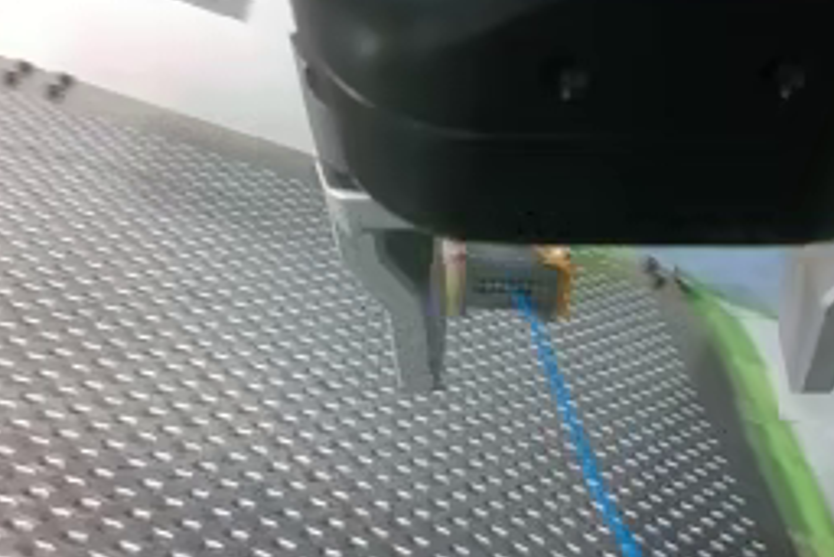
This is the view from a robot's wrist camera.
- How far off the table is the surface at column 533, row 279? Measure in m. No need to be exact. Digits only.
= 0.14
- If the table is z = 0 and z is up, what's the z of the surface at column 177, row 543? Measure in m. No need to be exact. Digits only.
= 0.00
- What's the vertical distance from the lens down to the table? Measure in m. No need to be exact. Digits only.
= 0.30
